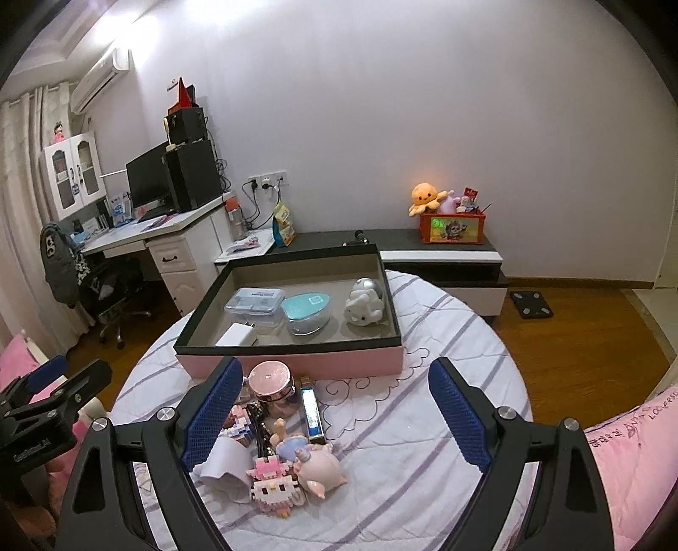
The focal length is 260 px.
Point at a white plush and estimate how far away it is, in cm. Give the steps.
Position in the image: (363, 308)
Edges: (364, 288), (364, 326)
Span in pixels = 326 - 288 = 38 px
Real span ≈ 5.1 cm
Depth = focal length × real span / span in pixels = 260 × 5.1 / 38 = 34.9 cm
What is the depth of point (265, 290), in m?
0.40
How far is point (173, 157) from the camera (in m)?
1.04
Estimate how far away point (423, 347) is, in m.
0.31
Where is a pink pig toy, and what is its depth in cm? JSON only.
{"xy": [316, 467], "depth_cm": 17.6}
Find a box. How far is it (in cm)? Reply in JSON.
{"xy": [462, 226], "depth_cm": 113.7}
